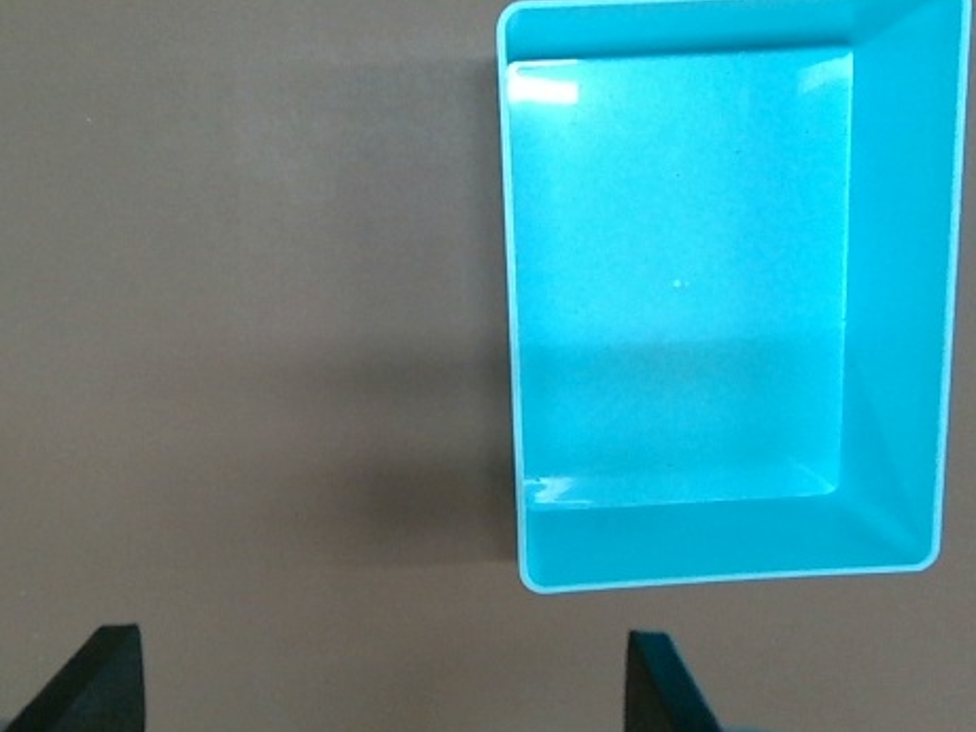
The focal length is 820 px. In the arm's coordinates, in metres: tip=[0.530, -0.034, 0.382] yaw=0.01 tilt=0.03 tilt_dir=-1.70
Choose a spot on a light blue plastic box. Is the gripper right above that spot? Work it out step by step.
Light blue plastic box: pixel (730, 164)
Spot straight below the gripper: (427, 357)
Error right in the picture ≈ 0.197 m
Error up in the picture ≈ 0.124 m
Picture right, in the arm's axes = (cos(yaw), sin(yaw)) = (cos(0.01), sin(0.01)) = (1.000, 0.010)
Picture up, in the arm's axes = (-sin(yaw), cos(yaw)) = (-0.010, 1.000)
Move = error right × picture right + error up × picture up = 0.197 × (1.000, 0.010) + 0.124 × (-0.010, 1.000) = (0.196, 0.126) m
New position = tip + move = (0.530, -0.034) + (0.196, 0.126) = (0.726, 0.092) m
Distance to move = √(0.196² + 0.126²) = 0.233 m
Lined up (within 0.02 m)? 0.233 ≥ 0.02, so no
